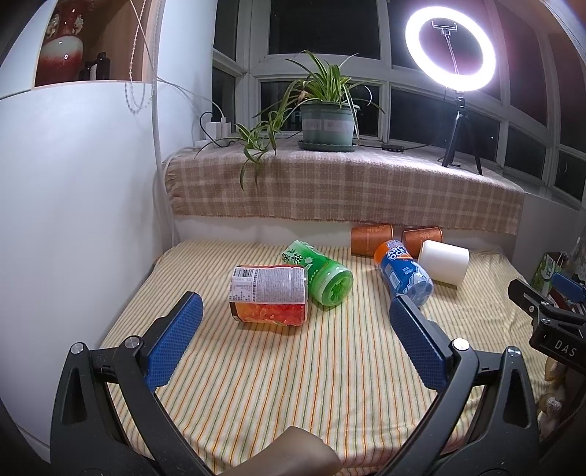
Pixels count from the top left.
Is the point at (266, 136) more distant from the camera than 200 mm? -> Yes.
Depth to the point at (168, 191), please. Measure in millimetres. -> 470 mm.
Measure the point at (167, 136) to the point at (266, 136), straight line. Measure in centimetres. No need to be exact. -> 27 cm.
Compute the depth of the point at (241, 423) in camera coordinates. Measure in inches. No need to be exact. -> 7 in.
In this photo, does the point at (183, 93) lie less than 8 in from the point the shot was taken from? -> No.
